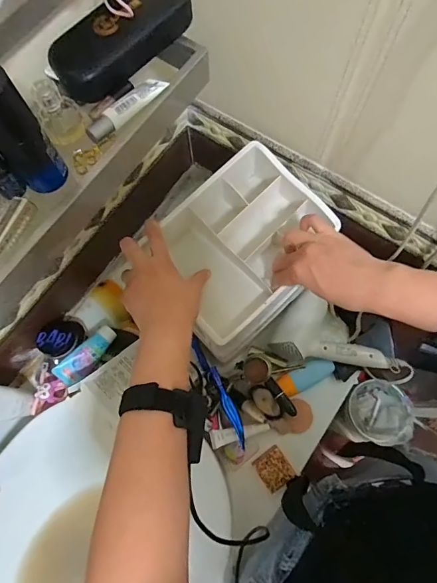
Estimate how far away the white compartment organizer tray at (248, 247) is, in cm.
52.4
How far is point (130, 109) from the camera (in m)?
0.376
